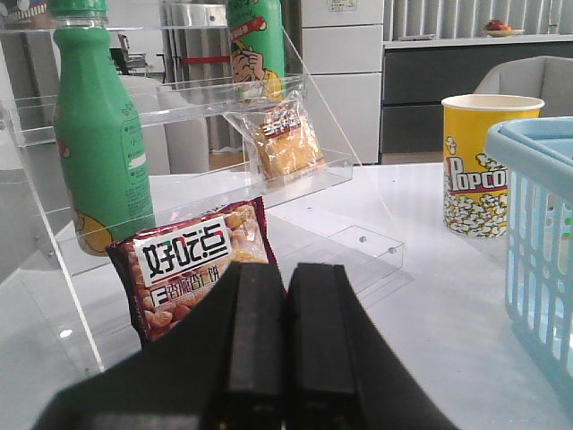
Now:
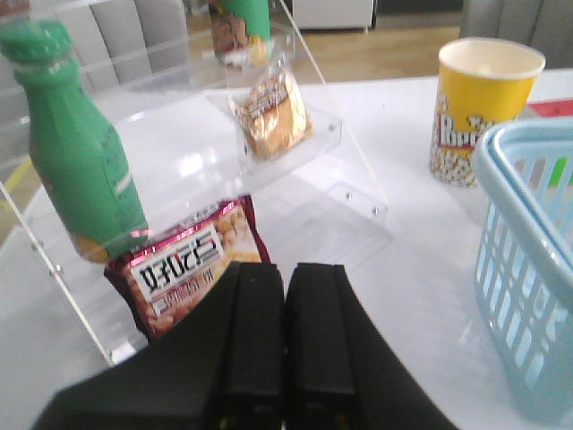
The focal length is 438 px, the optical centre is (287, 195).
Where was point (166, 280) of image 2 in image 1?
[170, 266]
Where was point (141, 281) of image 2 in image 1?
[143, 260]
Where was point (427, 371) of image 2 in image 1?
[465, 394]
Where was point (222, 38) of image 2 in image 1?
[241, 71]
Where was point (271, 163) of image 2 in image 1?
[283, 186]
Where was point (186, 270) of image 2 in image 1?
[191, 259]
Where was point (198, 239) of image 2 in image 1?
[206, 228]
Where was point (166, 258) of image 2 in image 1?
[172, 240]
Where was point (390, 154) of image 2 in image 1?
[403, 214]
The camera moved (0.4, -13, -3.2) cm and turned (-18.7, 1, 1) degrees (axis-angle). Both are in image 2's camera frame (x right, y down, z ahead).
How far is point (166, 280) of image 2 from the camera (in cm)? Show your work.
Match in image 1: (170, 266)
Lens distortion: small
Corrected for the turn = (170, 266) rotated by (18.7, -1, -1) degrees = (162, 124)
Parallax in y = 124 - 280 = -156 px
Pixels from centre = 124 - 195 = -71 px
Depth = (focal length * move down - pixels from centre * move ahead) / parallax = (438 * (-13) - (-71) * (-3.2)) / (-156) = (-5694 - 227.2) / (-156) = -5921.2 / (-156) = 38.0 cm
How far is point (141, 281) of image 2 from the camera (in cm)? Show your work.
Match in image 1: (143, 260)
Lens distortion: small
Corrected for the turn = (143, 260) rotated by (18.7, -1, -1) degrees = (134, 118)
Parallax in y = 118 - 281 = -163 px
Pixels from centre = 118 - 195 = -77 px
Depth = (focal length * move down - pixels from centre * move ahead) / parallax = (438 * (-13) - (-77) * (-3.2)) / (-163) = (-5694 - 246.4) / (-163) = -5940.4 / (-163) = 36.4 cm
